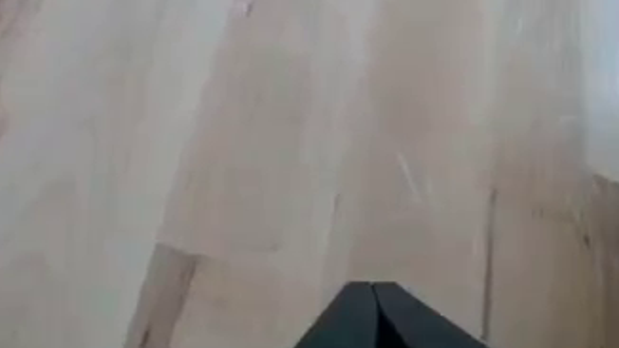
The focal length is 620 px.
How far back from the lens is the surface at (x=149, y=272) (cm)? Answer in JSON. Answer: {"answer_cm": 15}
How much is the distance from the surface at (x=16, y=103) to the surface at (x=354, y=141) (cm)? Answer in JSON. Answer: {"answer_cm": 9}
distance camera the surface at (x=306, y=307)
I need it in cm. Answer in JSON. Answer: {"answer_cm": 15}
What's the distance to the surface at (x=354, y=141) from the camera position (cm)? Answer in JSON. Answer: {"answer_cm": 18}
What is the depth value of the surface at (x=395, y=158) (cm)? Answer in JSON. Answer: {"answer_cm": 18}
Could you estimate how far the surface at (x=578, y=35) is from the camera (cm)? Answer in JSON. Answer: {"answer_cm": 23}
